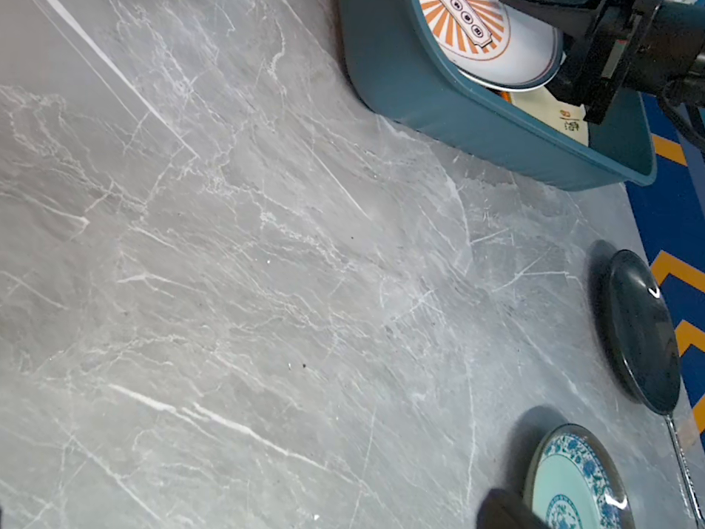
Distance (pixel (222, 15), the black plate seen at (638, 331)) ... 51.3 cm
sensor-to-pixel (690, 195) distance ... 71.8 cm
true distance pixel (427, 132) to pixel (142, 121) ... 22.1 cm
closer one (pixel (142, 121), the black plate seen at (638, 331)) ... pixel (142, 121)
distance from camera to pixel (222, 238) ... 24.7 cm
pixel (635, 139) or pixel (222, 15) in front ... pixel (222, 15)
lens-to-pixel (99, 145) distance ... 20.7 cm
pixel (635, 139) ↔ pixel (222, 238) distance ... 44.9 cm
